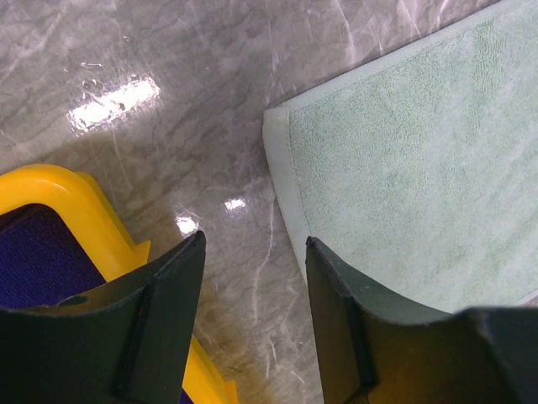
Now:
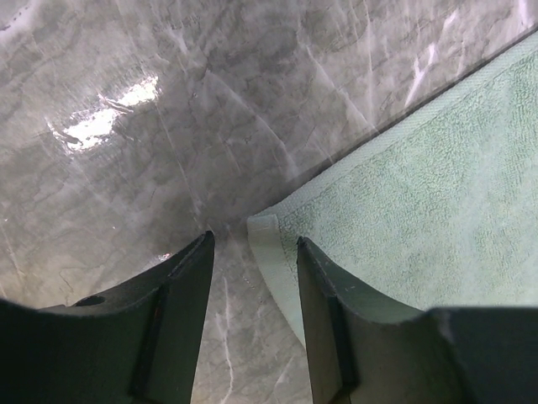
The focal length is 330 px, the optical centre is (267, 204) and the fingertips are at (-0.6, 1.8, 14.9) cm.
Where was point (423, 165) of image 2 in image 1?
[406, 94]
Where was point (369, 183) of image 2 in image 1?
[362, 101]
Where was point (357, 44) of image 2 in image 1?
out of view
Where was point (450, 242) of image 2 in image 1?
[422, 167]
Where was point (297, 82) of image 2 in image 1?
out of view
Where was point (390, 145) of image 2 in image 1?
[382, 70]
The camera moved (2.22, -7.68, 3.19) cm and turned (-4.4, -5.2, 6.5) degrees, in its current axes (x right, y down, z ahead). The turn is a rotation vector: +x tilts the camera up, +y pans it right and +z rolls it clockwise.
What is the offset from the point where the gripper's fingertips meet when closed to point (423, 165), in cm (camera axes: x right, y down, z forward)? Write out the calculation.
Match in image 1: (406, 94)
Lens distortion: small
Without the rotation = (406, 94) rotated by (4.4, 5.2, -6.5) degrees = (432, 41)
Shift in y = 41 - 165 = -124 px
Pixels from centre = 41 - 204 = -163 px
Depth = (focal length × move down - pixels from centre × move ahead) / shift = (330 × (-7.68) - (-163) × 3.19) / (-124) = (-2534.4 - (-519.97)) / (-124) = -2014.43 / (-124) = 16.2 cm
Right of the camera = (x - centre x) × depth / focal length = (423 - 267) × 16.2 / 330 = 7.7 cm
Down from the camera = (y - centre y) × depth / focal length = (165 - 204) × 16.2 / 330 = -1.9 cm
Offset = (right, down, depth) - fingertips = (7.7, -1.9, 16.2) - (-0.6, 1.8, 14.9) = (8.3, -3.7, 1.3) cm
If I closed now, would that point be between the fingertips? no
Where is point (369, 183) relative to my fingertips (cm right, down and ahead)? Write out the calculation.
Match in image 1: (362, 101)
Lens distortion: small
Without the rotation = (362, 101) rotated by (4.4, 5.2, -6.5) degrees = (384, 56)
Shift in y = 56 - 183 = -127 px
Pixels from centre = 56 - 204 = -148 px
Depth = (focal length × move down - pixels from centre × move ahead) / shift = (330 × (-7.68) - (-148) × 3.19) / (-127) = (-2534.4 - (-472.12)) / (-127) = -2062.28 / (-127) = 16.2 cm
Right of the camera = (x - centre x) × depth / focal length = (369 - 267) × 16.2 / 330 = 5.0 cm
Down from the camera = (y - centre y) × depth / focal length = (183 - 204) × 16.2 / 330 = -1.0 cm
Offset = (right, down, depth) - fingertips = (5.0, -1.0, 16.2) - (-0.6, 1.8, 14.9) = (5.6, -2.8, 1.3) cm
If I closed now, would that point be between the fingertips? no
